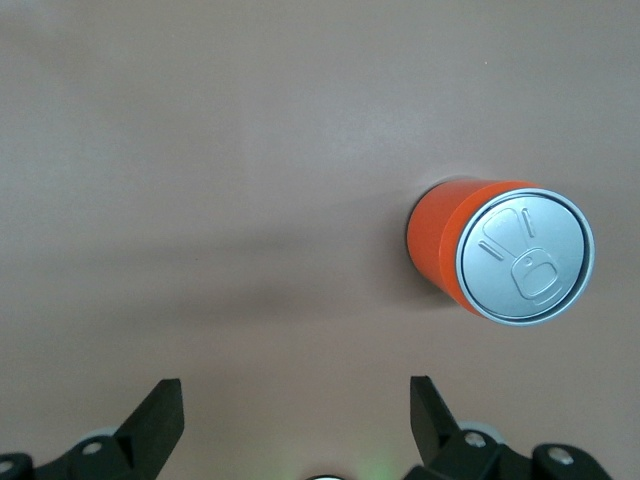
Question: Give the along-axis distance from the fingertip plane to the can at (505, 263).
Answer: 28.8 cm

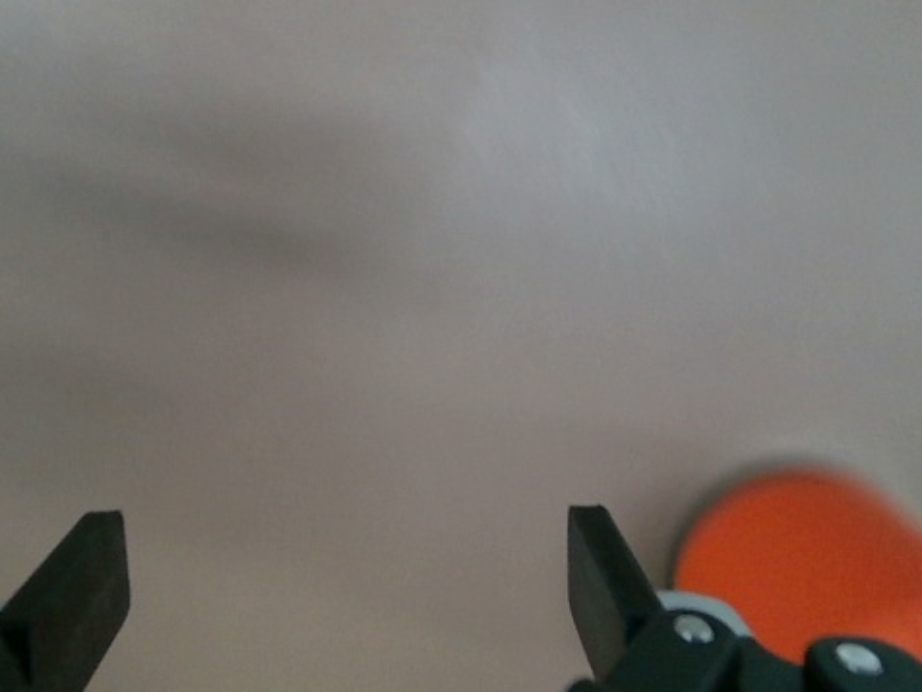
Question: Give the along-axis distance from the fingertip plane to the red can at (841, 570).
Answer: 24.6 cm

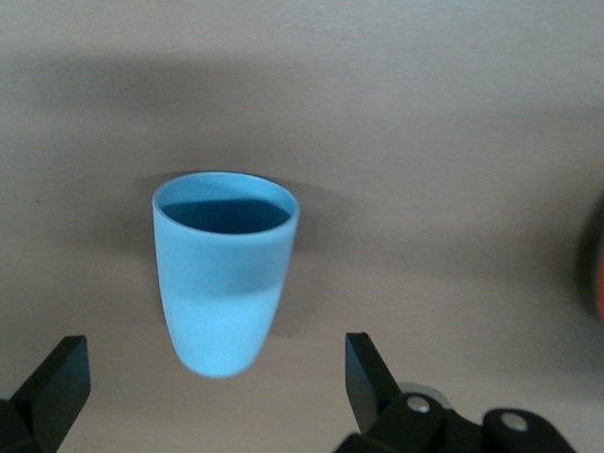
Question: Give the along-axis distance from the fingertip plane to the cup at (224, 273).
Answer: 6.0 cm

